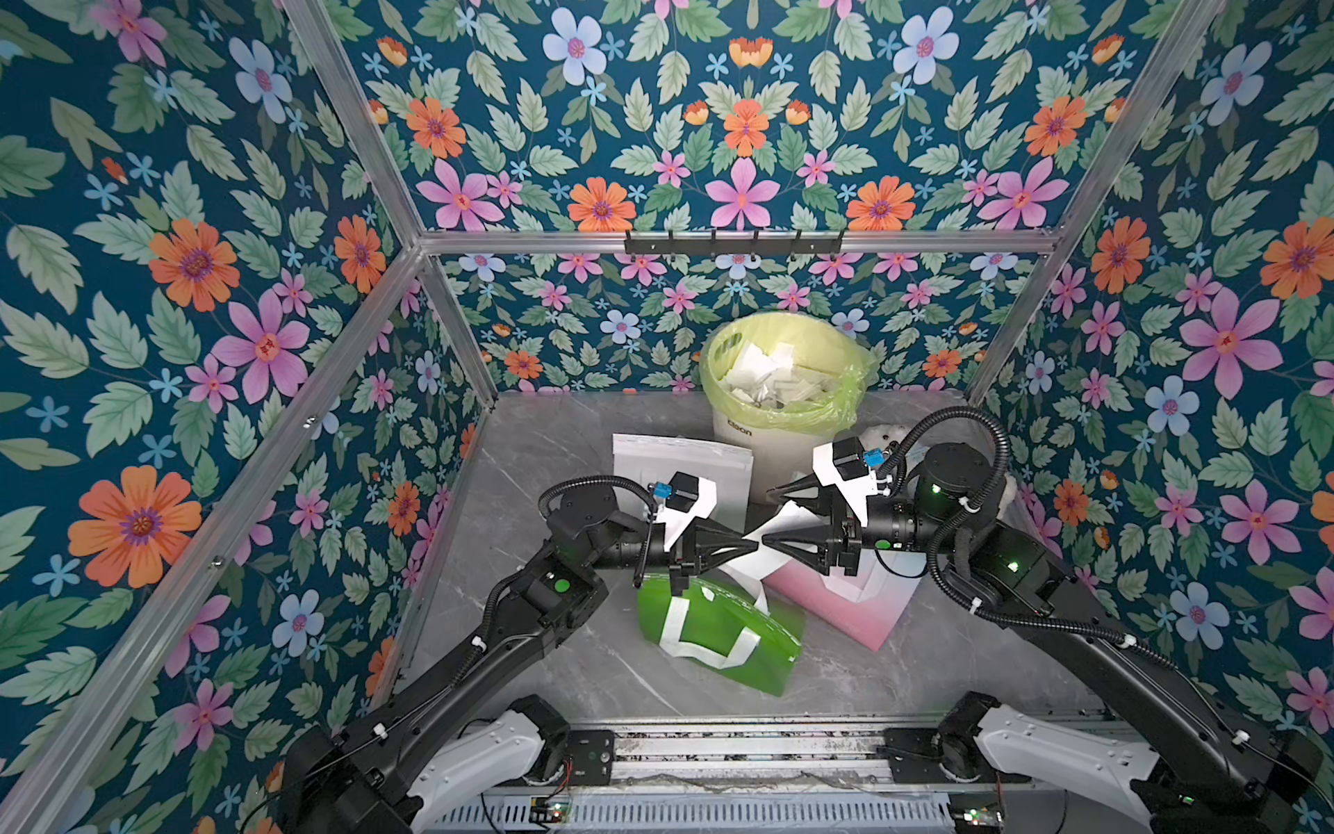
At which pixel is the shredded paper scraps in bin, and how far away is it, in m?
(774, 378), 1.018 m
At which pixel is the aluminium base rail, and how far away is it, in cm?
(718, 755), 76.3 cm
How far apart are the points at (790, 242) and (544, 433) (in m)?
0.663
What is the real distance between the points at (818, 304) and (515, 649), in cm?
87.9
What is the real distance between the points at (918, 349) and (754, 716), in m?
0.844
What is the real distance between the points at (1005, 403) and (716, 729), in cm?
93.1
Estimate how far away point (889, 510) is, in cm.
52.7
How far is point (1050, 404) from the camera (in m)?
1.004
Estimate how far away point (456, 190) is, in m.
0.885
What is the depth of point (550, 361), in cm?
118.8
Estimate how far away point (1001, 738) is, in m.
0.608
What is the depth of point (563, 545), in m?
0.541
